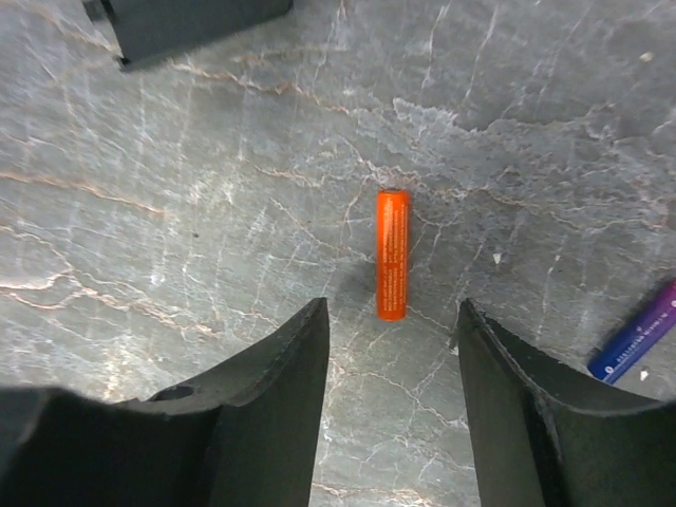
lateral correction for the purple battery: Right: 93 mm
